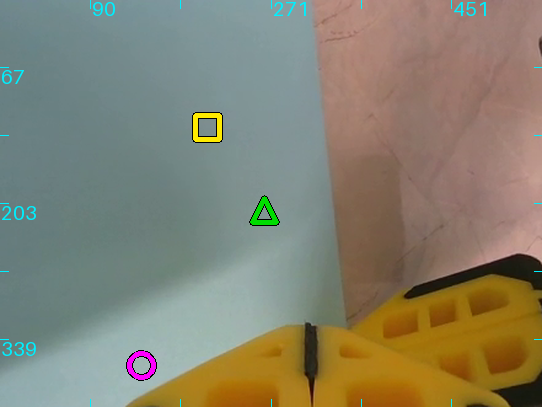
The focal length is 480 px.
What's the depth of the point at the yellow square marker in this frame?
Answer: About 10.6 cm
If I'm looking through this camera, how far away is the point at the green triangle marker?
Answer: About 12.1 cm
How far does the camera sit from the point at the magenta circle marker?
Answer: About 11.3 cm
